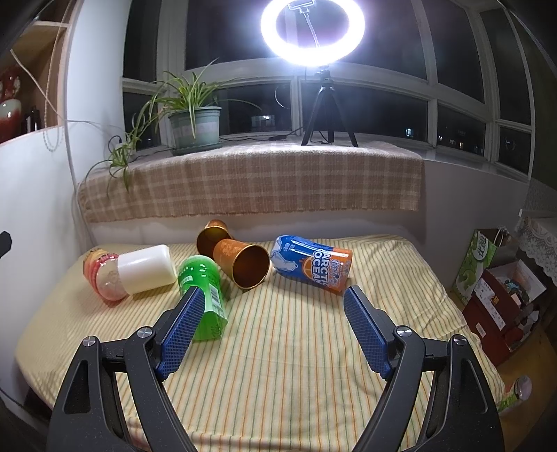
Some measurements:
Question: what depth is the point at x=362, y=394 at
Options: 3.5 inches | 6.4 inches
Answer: 6.4 inches

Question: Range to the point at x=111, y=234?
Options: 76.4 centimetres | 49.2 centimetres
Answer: 49.2 centimetres

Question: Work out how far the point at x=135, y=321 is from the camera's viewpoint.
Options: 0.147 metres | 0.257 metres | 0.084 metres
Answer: 0.257 metres

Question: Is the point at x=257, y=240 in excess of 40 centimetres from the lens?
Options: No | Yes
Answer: Yes

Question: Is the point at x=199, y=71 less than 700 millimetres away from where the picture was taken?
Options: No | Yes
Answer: No

